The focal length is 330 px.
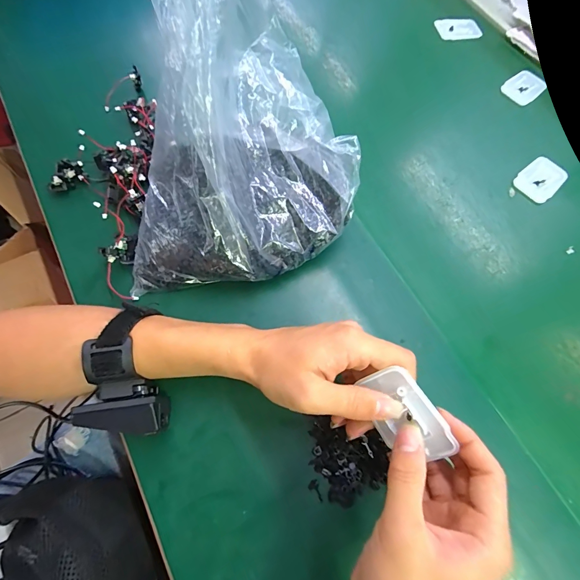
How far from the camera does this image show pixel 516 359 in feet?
1.057

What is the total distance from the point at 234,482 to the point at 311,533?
2.85 inches

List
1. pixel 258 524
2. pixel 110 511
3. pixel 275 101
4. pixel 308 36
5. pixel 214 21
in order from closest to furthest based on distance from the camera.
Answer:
pixel 214 21, pixel 258 524, pixel 275 101, pixel 110 511, pixel 308 36

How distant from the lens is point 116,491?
35.1 centimetres

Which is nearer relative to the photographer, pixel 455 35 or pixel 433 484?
pixel 433 484

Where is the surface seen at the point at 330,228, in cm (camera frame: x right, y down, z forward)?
(3.8, -5.7, 30.4)

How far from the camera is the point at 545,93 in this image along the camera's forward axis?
18.26 inches

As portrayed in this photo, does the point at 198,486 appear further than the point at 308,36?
No

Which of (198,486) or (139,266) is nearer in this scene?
(198,486)

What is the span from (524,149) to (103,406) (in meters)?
0.549

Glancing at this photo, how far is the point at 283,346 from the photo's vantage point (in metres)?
0.229

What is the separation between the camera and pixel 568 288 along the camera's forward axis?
1.173 feet

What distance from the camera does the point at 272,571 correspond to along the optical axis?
252 millimetres

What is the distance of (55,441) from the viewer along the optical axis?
1.324 feet

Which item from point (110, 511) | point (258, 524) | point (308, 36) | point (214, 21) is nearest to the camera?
point (214, 21)

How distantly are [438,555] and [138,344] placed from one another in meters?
0.226

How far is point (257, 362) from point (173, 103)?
0.657ft

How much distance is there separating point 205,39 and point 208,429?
29.1 cm

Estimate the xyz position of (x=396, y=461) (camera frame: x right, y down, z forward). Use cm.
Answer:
(6.6, 10.6, 20.2)

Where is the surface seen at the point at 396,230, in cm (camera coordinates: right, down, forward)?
(11.7, -6.6, 36.0)

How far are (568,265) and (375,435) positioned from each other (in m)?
0.297

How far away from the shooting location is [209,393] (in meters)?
0.286

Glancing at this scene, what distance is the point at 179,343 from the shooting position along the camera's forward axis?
238 millimetres
